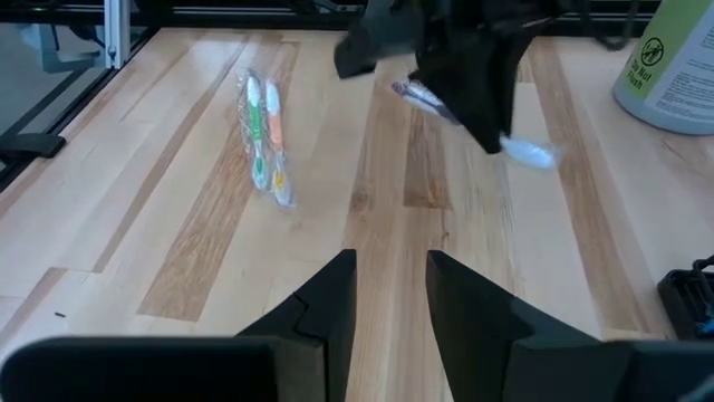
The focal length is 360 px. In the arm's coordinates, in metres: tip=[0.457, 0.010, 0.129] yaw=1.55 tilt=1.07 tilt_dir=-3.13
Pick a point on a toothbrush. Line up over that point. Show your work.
Toothbrush: pixel (259, 172)
Going straight down, the gripper lands at: (385, 382)
Offset right in the picture ~ -0.103 m
Offset up in the picture ~ 0.166 m
Picture right, in the arm's axes = (cos(yaw), sin(yaw)) = (cos(1.55), sin(1.55)) = (0.021, 1.000)
Picture up, in the arm's axes = (-sin(yaw), cos(yaw)) = (-1.000, 0.021)
Move = offset right * picture right + offset up * picture up = -0.103 * (0.021, 1.000) + 0.166 * (-1.000, 0.021) = (-0.168, -0.100) m
Target = tip + move = (0.457, 0.010) + (-0.168, -0.100) = (0.289, -0.090) m
Distance to move = sqrt((-0.168)**2 + (-0.100)**2) = 0.196 m
Lined up to begin with (within 0.02 m)? 0.196 >= 0.02, so no
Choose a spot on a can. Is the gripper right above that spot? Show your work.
Can: pixel (663, 91)
Going straight down, the gripper lands at: (385, 382)
Offset right in the picture ~ 0.253 m
Offset up in the picture ~ 0.223 m
Picture right, in the arm's axes = (cos(yaw), sin(yaw)) = (cos(1.55), sin(1.55)) = (0.021, 1.000)
Picture up, in the arm's axes = (-sin(yaw), cos(yaw)) = (-1.000, 0.021)
Move = offset right * picture right + offset up * picture up = 0.253 * (0.021, 1.000) + 0.223 * (-1.000, 0.021) = (-0.218, 0.258) m
Target = tip + move = (0.457, 0.010) + (-0.218, 0.258) = (0.239, 0.268) m
Distance to move = sqrt((-0.218)**2 + 0.258**2) = 0.338 m
Lined up (within 0.02 m)? 0.338 >= 0.02, so no
